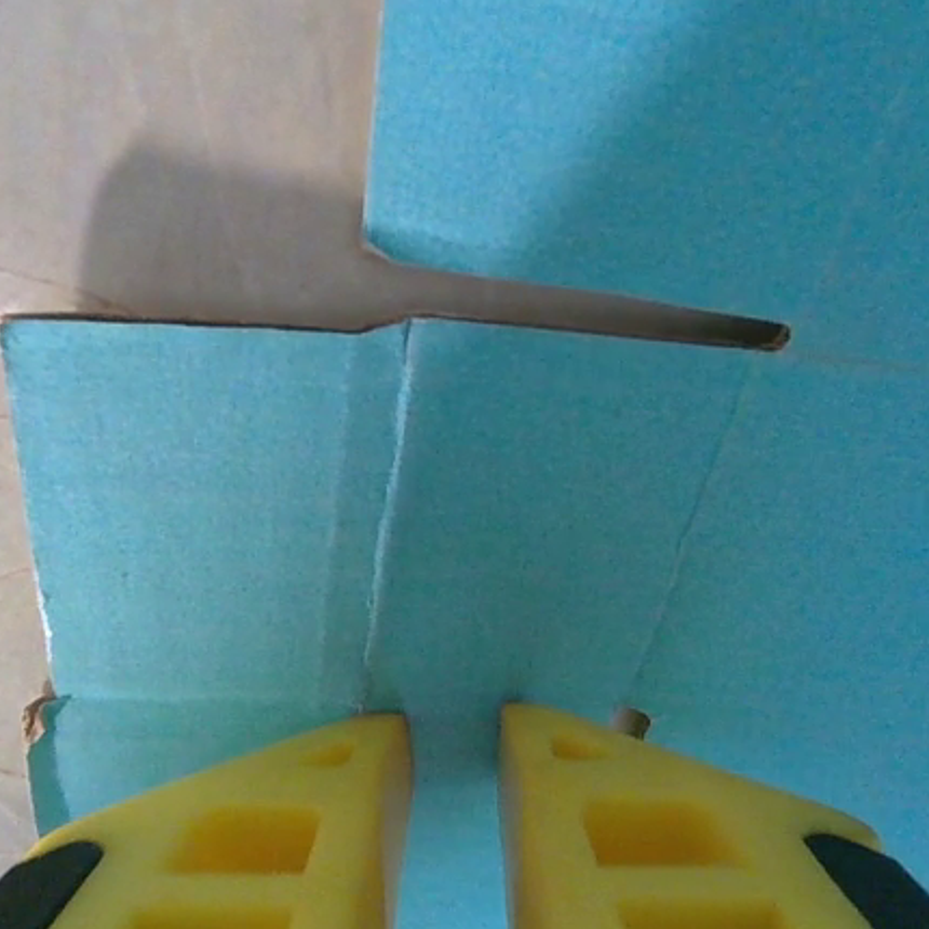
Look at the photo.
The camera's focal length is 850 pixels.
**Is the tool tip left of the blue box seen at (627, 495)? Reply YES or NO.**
YES

